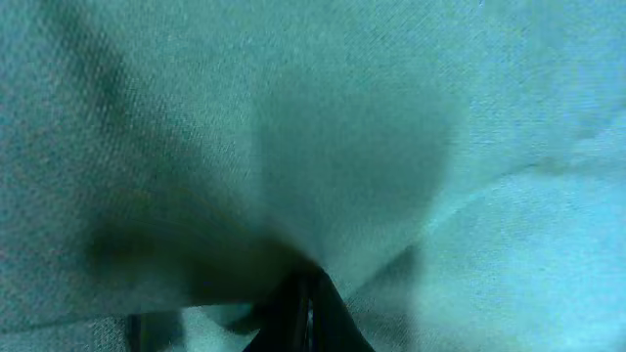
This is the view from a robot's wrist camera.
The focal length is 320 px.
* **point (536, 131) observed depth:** 111 millimeters
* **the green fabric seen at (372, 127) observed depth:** 96 millimeters
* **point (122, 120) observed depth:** 74 millimeters
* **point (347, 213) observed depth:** 98 millimeters
